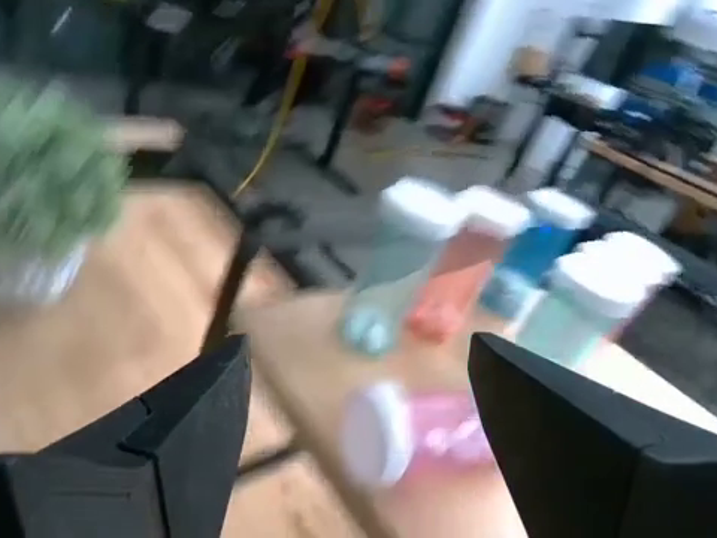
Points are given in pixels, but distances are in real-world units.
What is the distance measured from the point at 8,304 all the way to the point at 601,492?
36.2cm

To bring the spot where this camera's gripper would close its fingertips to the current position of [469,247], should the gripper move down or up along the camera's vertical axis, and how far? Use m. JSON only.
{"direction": "up", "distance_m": 0.027}

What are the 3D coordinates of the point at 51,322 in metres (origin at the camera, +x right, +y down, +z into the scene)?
(-0.218, 0.038, 0.327)

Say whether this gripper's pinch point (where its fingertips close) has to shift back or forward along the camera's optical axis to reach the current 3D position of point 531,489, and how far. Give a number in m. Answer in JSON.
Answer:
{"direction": "back", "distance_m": 0.026}

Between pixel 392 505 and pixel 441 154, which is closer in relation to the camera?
pixel 392 505

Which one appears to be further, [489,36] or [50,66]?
[489,36]

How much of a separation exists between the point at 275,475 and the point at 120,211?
0.206 m

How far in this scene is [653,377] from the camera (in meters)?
0.259

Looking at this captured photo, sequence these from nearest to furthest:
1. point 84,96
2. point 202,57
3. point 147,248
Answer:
1. point 147,248
2. point 84,96
3. point 202,57

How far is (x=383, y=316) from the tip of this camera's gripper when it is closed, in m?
0.076

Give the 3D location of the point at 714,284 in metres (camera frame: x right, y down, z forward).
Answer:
(1.784, 0.079, 2.558)

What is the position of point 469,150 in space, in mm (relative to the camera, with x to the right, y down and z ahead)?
(1136, -1225, 5097)

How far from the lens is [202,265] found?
45.2cm

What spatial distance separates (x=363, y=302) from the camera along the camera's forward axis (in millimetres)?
185

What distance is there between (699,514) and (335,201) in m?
2.927

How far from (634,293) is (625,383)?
9.8cm

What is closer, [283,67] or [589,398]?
[589,398]

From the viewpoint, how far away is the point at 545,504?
80mm

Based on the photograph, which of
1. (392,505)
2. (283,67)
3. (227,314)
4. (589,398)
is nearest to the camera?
(589,398)

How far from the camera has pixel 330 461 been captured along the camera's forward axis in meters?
0.142

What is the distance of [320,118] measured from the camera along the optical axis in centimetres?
371.9

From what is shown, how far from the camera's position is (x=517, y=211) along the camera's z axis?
7.65 inches

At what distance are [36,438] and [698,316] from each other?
153.29 inches

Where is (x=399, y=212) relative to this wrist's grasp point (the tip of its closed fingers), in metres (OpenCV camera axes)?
(0.011, -0.037, 0.051)

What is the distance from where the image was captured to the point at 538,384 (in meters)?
0.081

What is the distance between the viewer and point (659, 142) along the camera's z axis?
9.762 ft

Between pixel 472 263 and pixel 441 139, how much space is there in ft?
17.195
